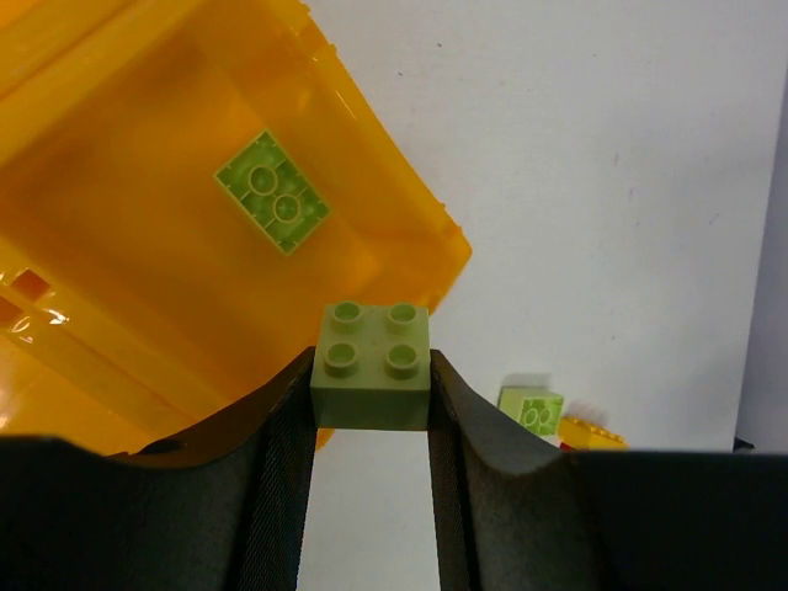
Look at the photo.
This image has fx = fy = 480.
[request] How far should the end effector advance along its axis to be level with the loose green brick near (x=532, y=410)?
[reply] 8.0 centimetres
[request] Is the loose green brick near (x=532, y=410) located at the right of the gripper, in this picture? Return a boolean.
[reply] true
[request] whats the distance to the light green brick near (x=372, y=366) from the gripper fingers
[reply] 1.9 centimetres
